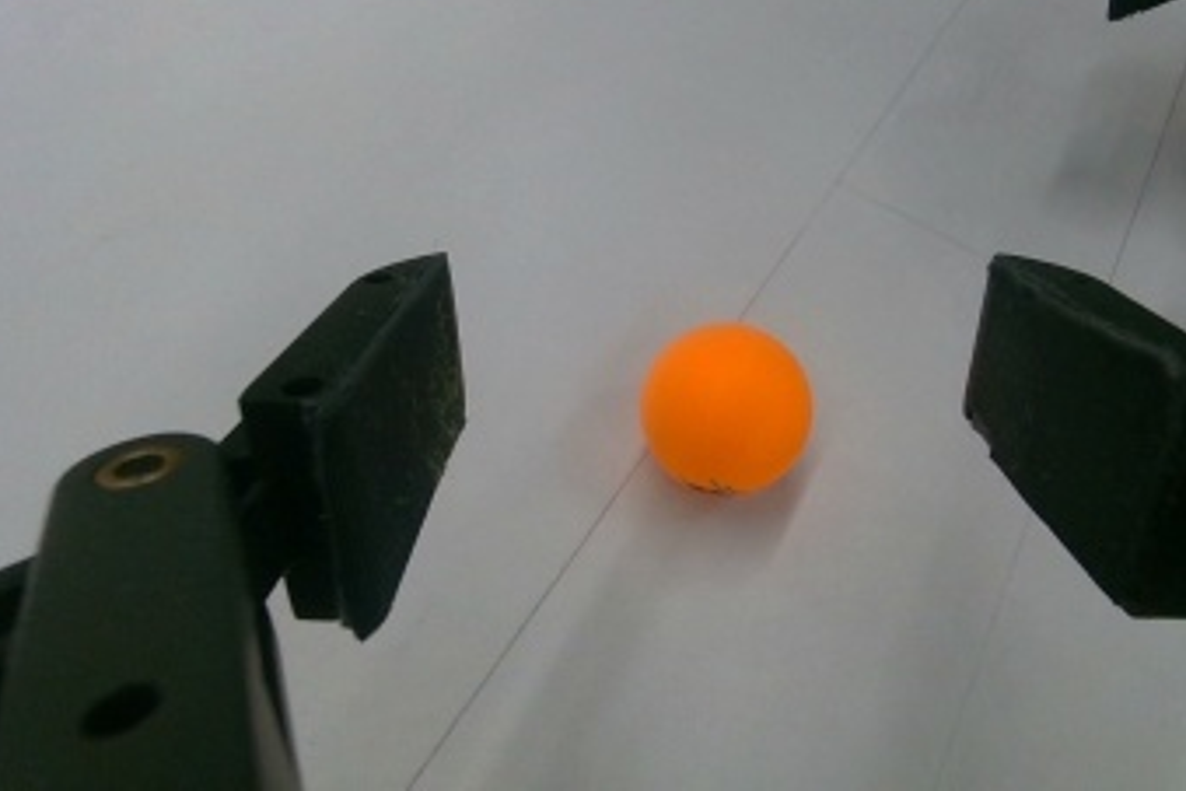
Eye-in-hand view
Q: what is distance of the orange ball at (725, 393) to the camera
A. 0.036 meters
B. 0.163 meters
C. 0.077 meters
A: B. 0.163 meters
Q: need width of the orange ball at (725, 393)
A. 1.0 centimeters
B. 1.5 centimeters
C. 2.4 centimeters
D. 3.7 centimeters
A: D. 3.7 centimeters
